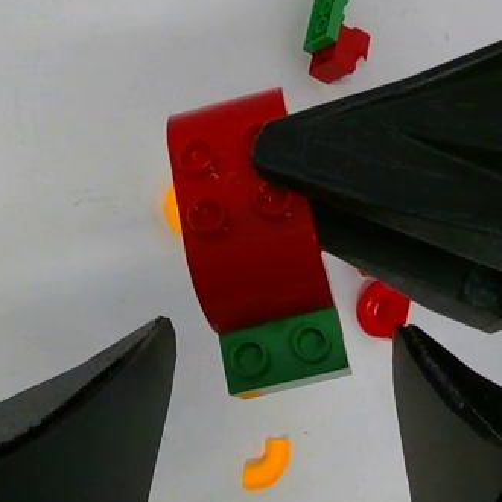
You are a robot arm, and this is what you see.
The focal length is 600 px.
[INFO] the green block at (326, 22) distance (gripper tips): 34.0 centimetres
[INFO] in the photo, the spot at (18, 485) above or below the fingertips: below
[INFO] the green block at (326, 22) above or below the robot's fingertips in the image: above
